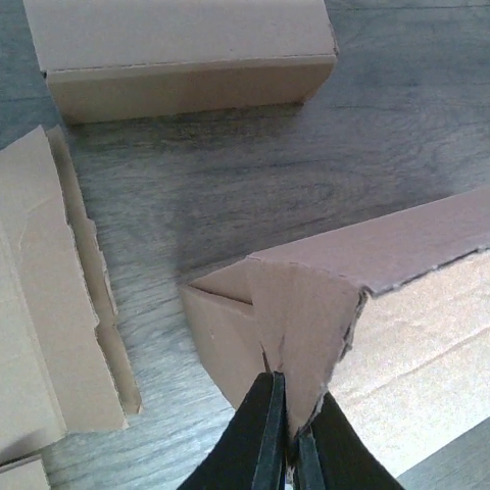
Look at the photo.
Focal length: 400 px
(1) Determine the lateral and vertical displacement of the end effector required to align it with the cardboard @ (27,474) in the gripper's own frame.
[1] 14.5 cm left; 13.6 cm down [2] 14.5 cm left; 13.6 cm up [3] 14.5 cm right; 13.6 cm up [4] 14.5 cm right; 13.6 cm down
Solution: 1
(2) how far left-right is the paper box @ (40,339) relative to the hand
[1] 15.0 cm left [2] 15.0 cm right
Solution: 1
(3) What's the distance from my viewpoint to the paper box @ (40,339)?
[1] 13.8 cm [2] 74.3 cm [3] 24.2 cm [4] 42.4 cm
Solution: 3
(4) How far in the gripper's pointing direction does the cardboard @ (27,474) lie beyond the fingertips?
[1] 5.4 cm [2] 7.5 cm
Solution: 2
